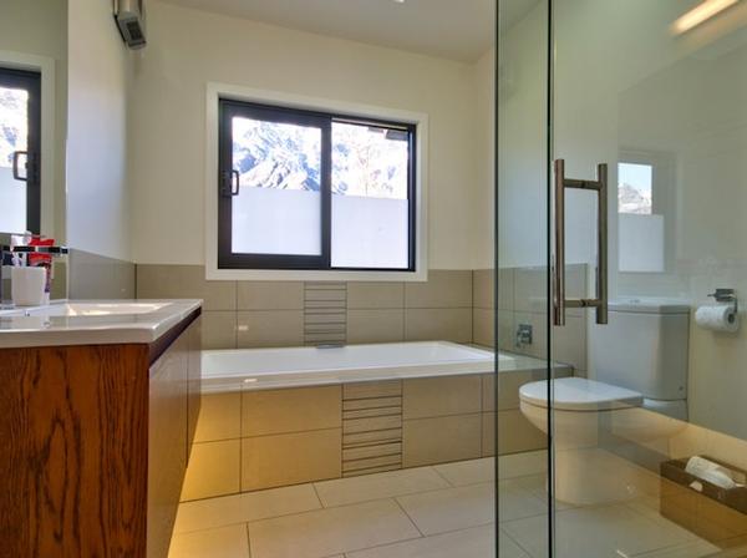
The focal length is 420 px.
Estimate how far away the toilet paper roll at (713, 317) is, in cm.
156.9
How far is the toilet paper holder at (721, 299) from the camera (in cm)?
157.1
